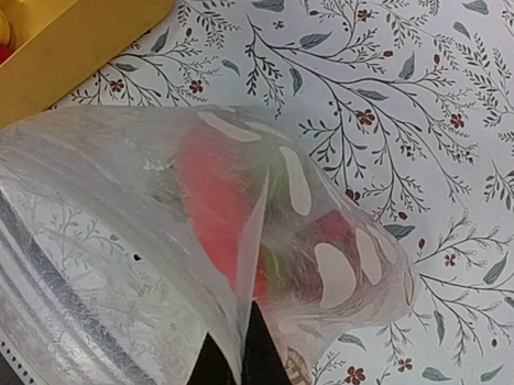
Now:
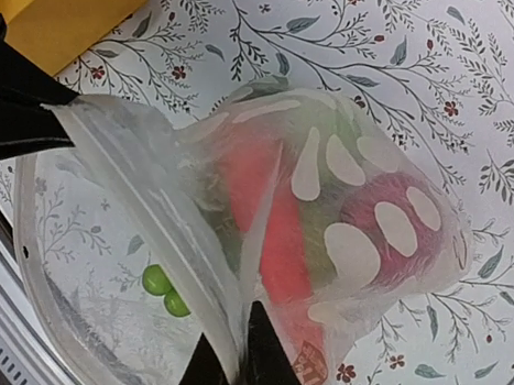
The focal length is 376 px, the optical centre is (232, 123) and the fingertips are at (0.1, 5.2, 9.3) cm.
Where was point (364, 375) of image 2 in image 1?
[374, 378]
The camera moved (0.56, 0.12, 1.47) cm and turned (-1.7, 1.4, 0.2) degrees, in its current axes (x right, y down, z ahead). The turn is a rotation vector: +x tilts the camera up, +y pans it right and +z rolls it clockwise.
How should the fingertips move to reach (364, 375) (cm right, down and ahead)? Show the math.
Same point in image 1: (374, 378)
Lens distortion: too large to triangulate
Estimated depth ≈ 25.9 cm
Right of the camera ≈ 11.4 cm
Down from the camera ≈ 21.8 cm
Offset = (right, down, depth) − fingertips = (11.4, 21.8, 25.9) − (0.1, 5.2, 9.3) = (11.3, 16.6, 16.6) cm
Would closing now pinch that exact spot? no
